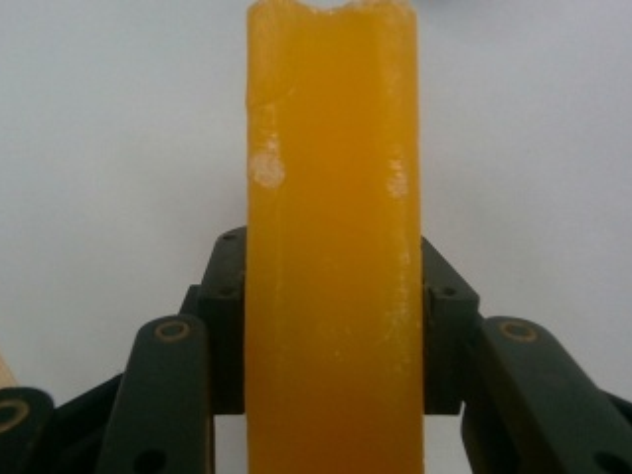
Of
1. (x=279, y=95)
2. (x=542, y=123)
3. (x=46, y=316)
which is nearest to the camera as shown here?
(x=279, y=95)

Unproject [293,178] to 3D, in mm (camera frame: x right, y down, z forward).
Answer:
(-4, -10, 74)

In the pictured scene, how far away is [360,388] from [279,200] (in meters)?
0.035

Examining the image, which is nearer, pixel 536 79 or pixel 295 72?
pixel 295 72

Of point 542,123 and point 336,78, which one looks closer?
point 336,78

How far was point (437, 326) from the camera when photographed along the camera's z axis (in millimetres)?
78

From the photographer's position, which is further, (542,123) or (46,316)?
(542,123)

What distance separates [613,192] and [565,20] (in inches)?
3.37

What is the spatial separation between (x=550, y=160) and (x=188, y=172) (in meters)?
0.160

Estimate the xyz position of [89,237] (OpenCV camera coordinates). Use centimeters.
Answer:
(-10.0, 0.0, 18.1)

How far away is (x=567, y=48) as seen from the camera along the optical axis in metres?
0.209

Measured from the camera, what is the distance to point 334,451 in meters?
0.073

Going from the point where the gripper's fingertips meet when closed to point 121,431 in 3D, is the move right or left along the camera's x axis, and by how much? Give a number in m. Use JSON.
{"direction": "left", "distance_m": 0.023}

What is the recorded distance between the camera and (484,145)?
7.76 inches

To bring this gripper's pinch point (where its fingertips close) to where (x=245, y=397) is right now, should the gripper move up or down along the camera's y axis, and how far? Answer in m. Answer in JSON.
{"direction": "down", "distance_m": 0.022}

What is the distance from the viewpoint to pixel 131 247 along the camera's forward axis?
181 millimetres

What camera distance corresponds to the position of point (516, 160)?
196mm

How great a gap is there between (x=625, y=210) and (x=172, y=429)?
20.9cm

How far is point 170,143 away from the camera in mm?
192

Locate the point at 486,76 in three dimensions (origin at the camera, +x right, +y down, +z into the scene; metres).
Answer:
(0.078, -0.074, 0.204)

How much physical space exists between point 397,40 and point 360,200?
0.029 m

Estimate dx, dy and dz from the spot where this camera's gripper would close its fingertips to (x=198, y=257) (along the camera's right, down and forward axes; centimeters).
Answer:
(-5.0, 0.3, 6.9)

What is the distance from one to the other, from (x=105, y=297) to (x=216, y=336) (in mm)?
123

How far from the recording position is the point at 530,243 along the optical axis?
188 millimetres

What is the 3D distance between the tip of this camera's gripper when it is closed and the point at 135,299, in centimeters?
10.2

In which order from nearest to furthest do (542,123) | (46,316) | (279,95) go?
(279,95) → (46,316) → (542,123)

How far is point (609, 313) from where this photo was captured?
0.602ft
